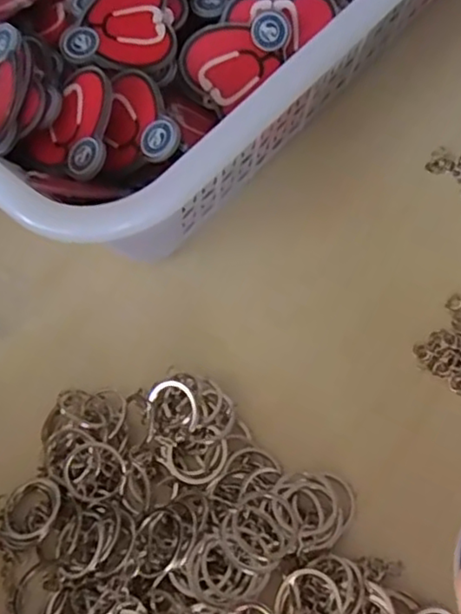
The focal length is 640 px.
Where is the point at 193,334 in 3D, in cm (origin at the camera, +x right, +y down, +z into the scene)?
(-1.7, 1.2, 30.1)

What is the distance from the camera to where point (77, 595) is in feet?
0.796

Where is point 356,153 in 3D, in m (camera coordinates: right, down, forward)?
(0.065, -0.080, 0.326)

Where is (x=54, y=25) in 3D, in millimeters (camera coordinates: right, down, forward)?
(-90, -145, 321)

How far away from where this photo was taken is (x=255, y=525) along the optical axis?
0.242 meters

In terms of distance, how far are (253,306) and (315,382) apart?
0.046 m

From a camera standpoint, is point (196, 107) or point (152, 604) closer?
point (152, 604)

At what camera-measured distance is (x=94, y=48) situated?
293 millimetres

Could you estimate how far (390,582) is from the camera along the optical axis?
0.241 meters

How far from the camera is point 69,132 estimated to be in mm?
279

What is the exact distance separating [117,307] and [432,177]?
6.63 inches

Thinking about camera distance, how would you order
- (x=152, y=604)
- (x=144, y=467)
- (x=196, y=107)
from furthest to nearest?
1. (x=196, y=107)
2. (x=144, y=467)
3. (x=152, y=604)

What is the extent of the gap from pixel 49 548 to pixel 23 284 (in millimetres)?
126

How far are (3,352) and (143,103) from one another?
0.133m

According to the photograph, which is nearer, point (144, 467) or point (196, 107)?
point (144, 467)

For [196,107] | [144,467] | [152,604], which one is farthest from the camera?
[196,107]

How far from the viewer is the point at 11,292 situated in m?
0.316

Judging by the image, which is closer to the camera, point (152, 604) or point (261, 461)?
point (152, 604)

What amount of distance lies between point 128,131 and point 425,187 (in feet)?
0.482

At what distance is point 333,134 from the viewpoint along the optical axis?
0.328 m

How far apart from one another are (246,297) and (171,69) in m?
0.112

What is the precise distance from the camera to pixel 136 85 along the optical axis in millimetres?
283

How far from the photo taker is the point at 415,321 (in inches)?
11.14
